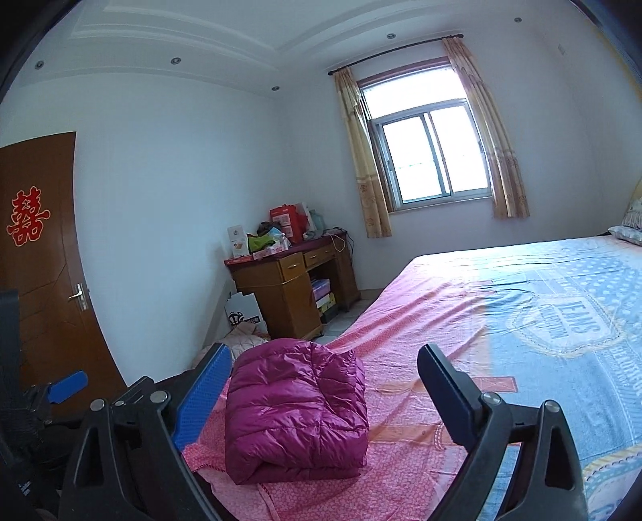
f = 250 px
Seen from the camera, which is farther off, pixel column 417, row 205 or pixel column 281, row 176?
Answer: pixel column 281, row 176
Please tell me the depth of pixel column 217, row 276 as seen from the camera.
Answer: 1.85 meters
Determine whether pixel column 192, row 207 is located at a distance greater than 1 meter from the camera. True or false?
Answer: true
